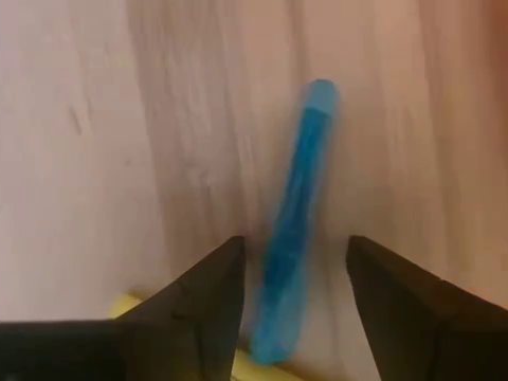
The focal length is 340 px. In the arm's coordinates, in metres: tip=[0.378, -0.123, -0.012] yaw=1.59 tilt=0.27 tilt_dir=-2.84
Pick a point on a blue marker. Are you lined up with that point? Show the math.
Blue marker: at (295, 216)
Where the gripper would land: (301, 250)
Offset right in the picture ≈ -0.002 m
Offset up in the picture ≈ 0.011 m
Picture right, in the arm's axes = (cos(yaw), sin(yaw)) = (cos(1.59), sin(1.59)) = (-0.019, 1.000)
Picture up, in the arm's axes = (-sin(yaw), cos(yaw)) = (-1.000, -0.019)
Move = offset right * picture right + offset up * picture up = -0.002 * (-0.019, 1.000) + 0.011 * (-1.000, -0.019) = (-0.011, -0.002) m
Goal = tip + move = (0.378, -0.123) + (-0.011, -0.002) = (0.367, -0.125) m
Distance to move = sqrt((-0.011)^2 + (-0.002)^2) = 0.011 m
Lined up (within 0.02 m)? 0.011 < 0.02, so yes
